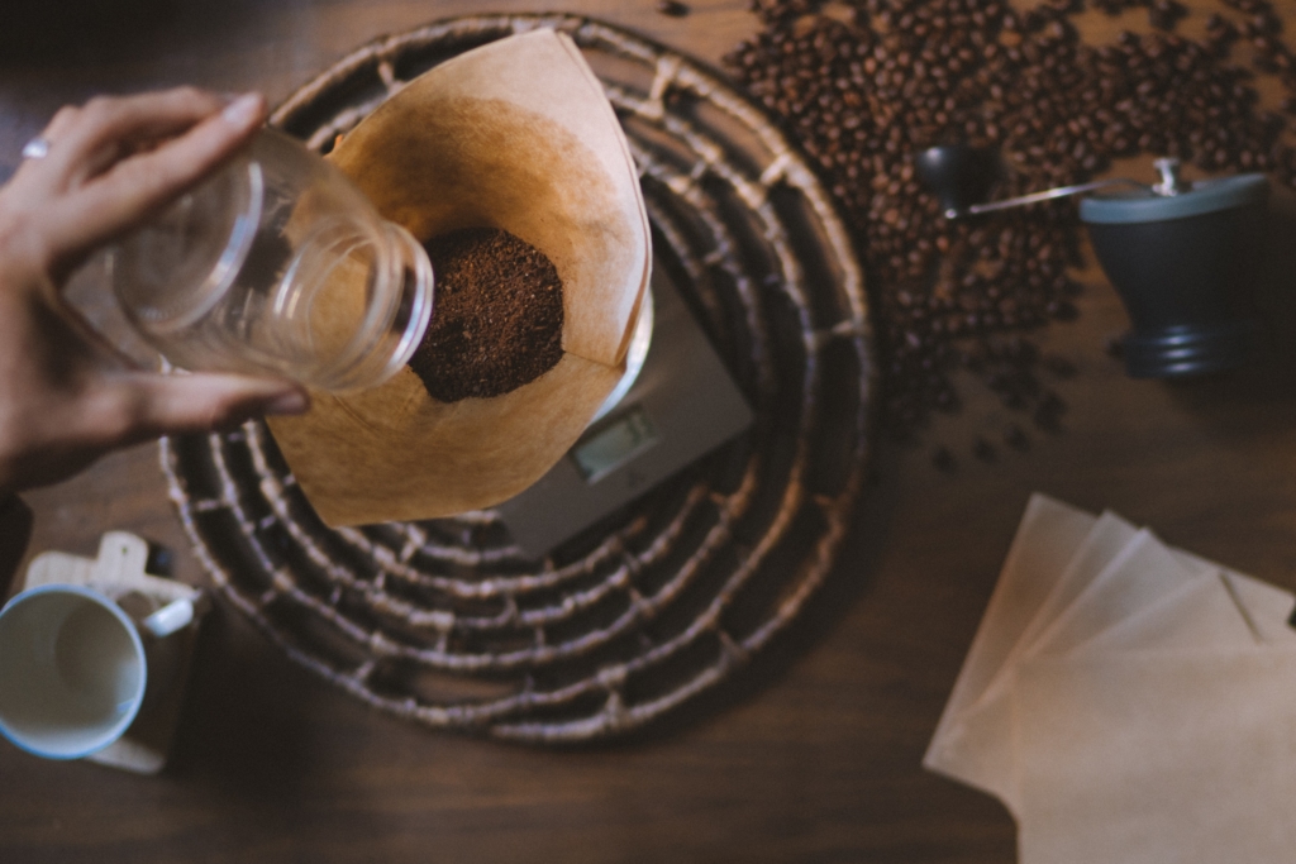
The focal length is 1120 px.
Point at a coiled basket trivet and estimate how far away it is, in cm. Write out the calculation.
Pixel: (634, 559)
Edges: (385, 710), (805, 166)
Size in pixels = √((805 - 385)² + (710 - 166)²) = 687 px
True size ≈ 33.8 cm
Distance from the camera = focal length × true size / size in pixels = 1120 × 33.8 / 687 = 55.1 cm
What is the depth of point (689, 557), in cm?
55.3
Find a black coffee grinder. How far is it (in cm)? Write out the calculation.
Pixel: (1152, 256)
Edges: (929, 149), (1258, 325)
Size in pixels = √((1258 - 929)² + (325 - 149)²) = 373 px
True size ≈ 16.8 cm
Distance from the camera = focal length × true size / size in pixels = 1120 × 16.8 / 373 = 50.4 cm
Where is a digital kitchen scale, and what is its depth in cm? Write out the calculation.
Pixel: (637, 430)
Edges: (528, 552), (711, 347)
Size in pixels = √((711 - 528)² + (552 - 347)²) = 275 px
True size ≈ 12.8 cm
Distance from the camera = focal length × true size / size in pixels = 1120 × 12.8 / 275 = 52.1 cm
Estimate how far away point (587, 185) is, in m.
0.421
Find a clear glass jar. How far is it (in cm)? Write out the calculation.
Pixel: (277, 275)
Edges: (112, 249), (430, 299)
Size in pixels = √((430 - 112)² + (299 - 249)²) = 322 px
True size ≈ 11.5 cm
Distance from the camera = focal length × true size / size in pixels = 1120 × 11.5 / 322 = 40.0 cm
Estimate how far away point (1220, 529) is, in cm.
55.2
